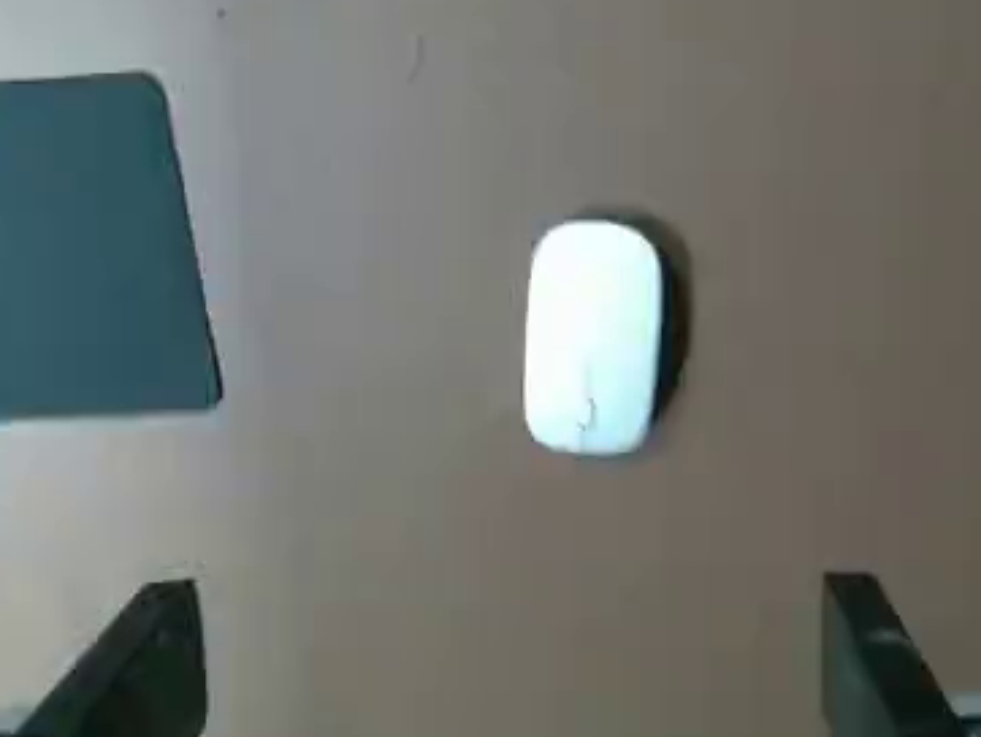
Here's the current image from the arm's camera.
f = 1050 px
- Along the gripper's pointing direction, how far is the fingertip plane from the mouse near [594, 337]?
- 11.8 in
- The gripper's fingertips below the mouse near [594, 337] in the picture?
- yes
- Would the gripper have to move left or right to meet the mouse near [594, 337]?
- right
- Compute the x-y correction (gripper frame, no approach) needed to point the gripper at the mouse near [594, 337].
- right 0.6 in, down 1.2 in
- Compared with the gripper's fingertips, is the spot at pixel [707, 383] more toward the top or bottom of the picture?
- top
